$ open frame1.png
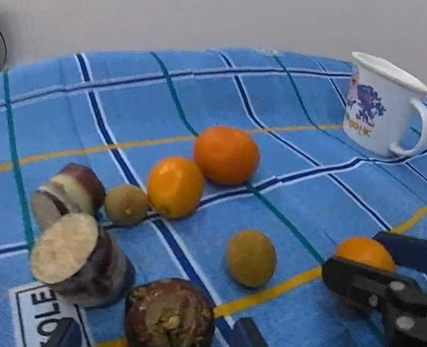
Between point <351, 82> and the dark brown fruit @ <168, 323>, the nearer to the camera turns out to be the dark brown fruit @ <168, 323>.
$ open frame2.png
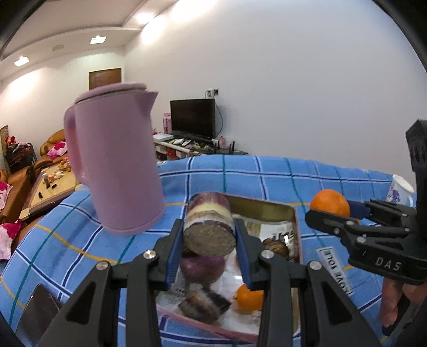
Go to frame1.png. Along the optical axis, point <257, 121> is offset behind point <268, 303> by 17.8 cm.
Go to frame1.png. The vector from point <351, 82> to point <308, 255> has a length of 23.9 cm.
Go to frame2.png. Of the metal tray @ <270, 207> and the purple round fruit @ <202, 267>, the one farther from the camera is the metal tray.
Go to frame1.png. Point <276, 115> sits 33.7 cm from the camera.
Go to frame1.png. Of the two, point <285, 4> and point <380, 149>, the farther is point <285, 4>.
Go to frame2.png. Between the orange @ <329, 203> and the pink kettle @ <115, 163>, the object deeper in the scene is the pink kettle.
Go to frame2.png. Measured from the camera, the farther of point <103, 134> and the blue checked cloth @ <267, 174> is the blue checked cloth @ <267, 174>.
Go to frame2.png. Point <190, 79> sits 177.0 cm from the camera.
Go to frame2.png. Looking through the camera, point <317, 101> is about 96.9 cm away.
